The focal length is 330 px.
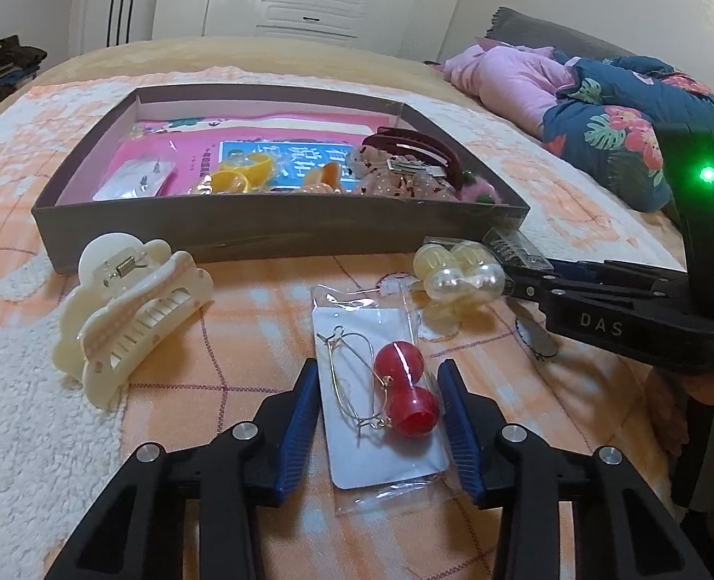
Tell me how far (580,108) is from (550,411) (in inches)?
30.58

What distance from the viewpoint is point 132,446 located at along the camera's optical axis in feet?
0.26

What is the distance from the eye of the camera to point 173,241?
0.452 ft

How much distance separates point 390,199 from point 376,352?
80 millimetres

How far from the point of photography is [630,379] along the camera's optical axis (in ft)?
0.48

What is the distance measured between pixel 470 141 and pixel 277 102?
256mm

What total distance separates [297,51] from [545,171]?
2.771 feet

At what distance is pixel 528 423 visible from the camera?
12.1 cm

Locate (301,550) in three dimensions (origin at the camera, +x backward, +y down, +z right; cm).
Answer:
(-7.4, 7.5, -1.7)

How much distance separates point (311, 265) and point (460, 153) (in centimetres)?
19.3

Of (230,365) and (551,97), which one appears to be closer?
(230,365)

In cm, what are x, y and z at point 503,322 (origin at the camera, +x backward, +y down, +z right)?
(-17.0, 1.8, 8.0)

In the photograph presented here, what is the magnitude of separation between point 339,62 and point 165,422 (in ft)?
3.17

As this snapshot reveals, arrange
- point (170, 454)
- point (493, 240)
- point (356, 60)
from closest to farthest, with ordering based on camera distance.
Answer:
point (170, 454) → point (493, 240) → point (356, 60)

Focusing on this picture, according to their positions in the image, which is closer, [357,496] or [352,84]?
[357,496]

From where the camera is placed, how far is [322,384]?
11.2 cm

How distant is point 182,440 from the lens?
0.291 ft

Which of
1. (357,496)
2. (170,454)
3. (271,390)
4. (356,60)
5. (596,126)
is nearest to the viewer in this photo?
(170,454)

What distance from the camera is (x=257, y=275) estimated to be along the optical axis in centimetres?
15.6

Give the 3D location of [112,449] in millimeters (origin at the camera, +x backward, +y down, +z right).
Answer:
(-77, 51, -80)

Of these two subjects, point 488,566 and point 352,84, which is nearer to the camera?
point 488,566

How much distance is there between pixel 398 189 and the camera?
211mm

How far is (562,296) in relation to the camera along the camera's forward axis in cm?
12.3
